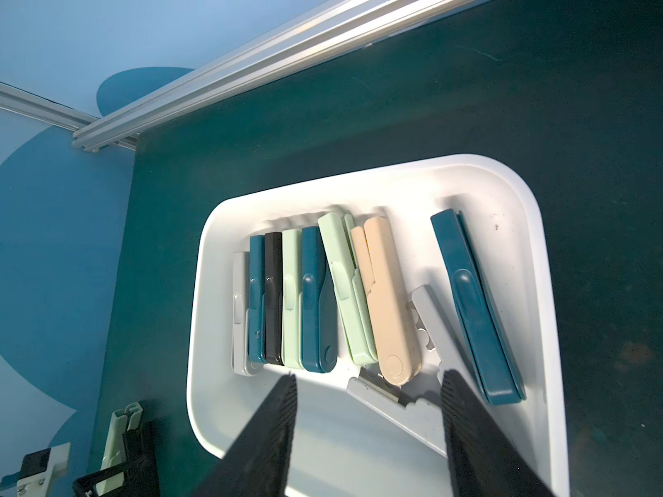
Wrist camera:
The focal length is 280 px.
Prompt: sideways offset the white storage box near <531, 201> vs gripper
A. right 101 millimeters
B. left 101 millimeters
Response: A.

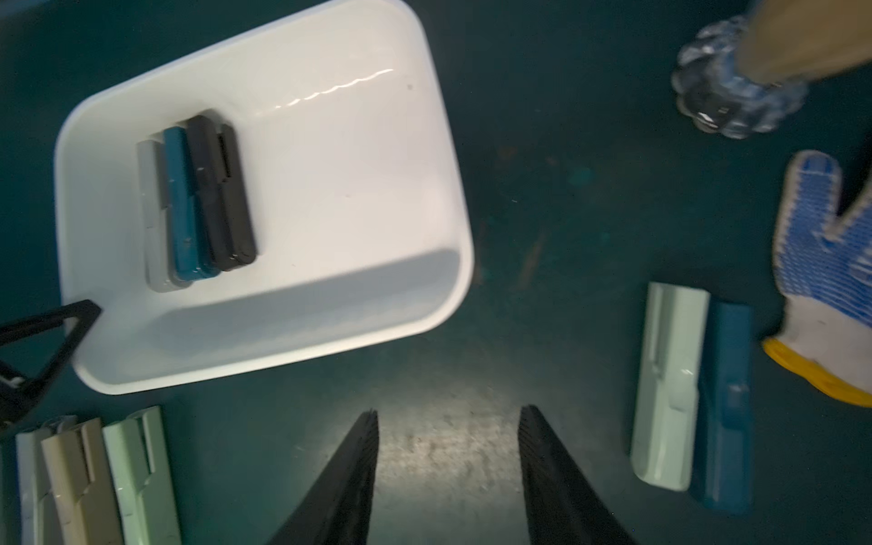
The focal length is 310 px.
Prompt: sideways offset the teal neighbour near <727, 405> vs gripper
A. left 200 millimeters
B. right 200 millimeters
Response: B.

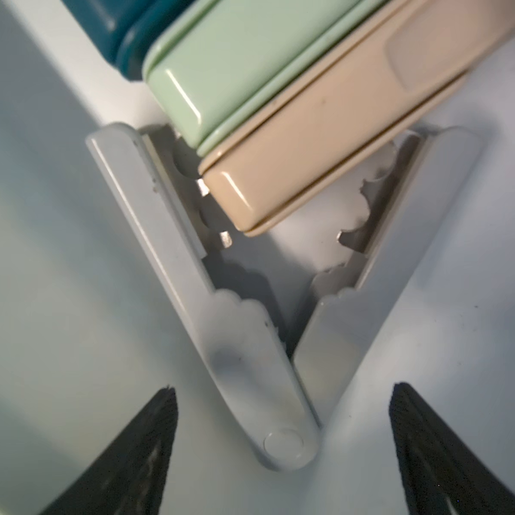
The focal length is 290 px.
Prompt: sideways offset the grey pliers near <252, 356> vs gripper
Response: left 11 millimeters

